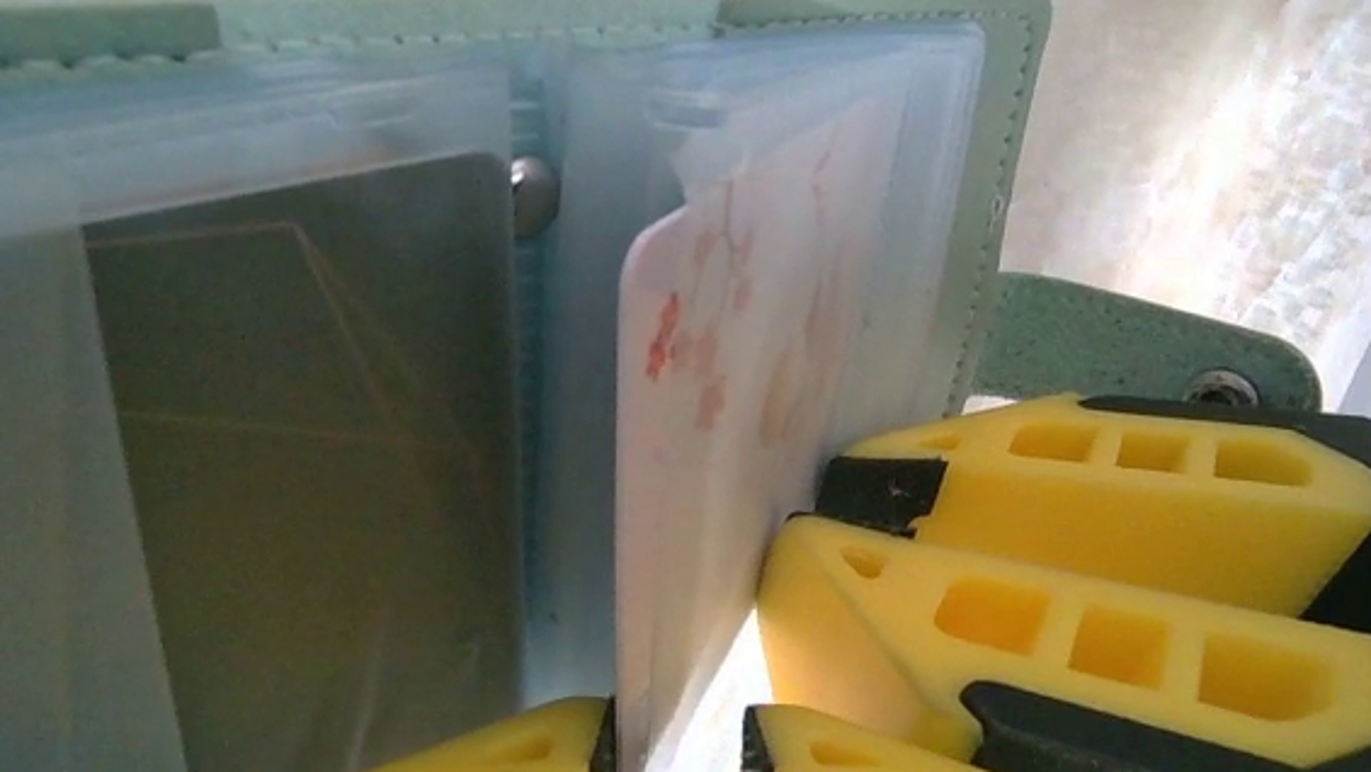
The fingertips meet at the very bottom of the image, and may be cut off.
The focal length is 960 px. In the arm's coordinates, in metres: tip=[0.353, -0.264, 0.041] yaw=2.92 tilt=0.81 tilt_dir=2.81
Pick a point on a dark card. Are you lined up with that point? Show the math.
Dark card: pixel (306, 464)
Going straight down, the gripper lands at: (657, 724)
Offset right in the picture ≈ -0.021 m
Offset up in the picture ≈ 0.036 m
Picture right, in the arm's axes = (cos(yaw), sin(yaw)) = (cos(2.92), sin(2.92)) = (-0.976, 0.220)
Picture up, in the arm's axes = (-sin(yaw), cos(yaw)) = (-0.220, -0.976)
Move = offset right × picture right + offset up × picture up = -0.021 × (-0.976, 0.220) + 0.036 × (-0.220, -0.976) = (0.013, -0.040) m
New position = tip + move = (0.353, -0.264) + (0.013, -0.040) = (0.366, -0.304) m
Distance to move = √(0.013² + (-0.040)²) = 0.042 m
Lined up (within 0.02 m)? 0.042 ≥ 0.02, so no
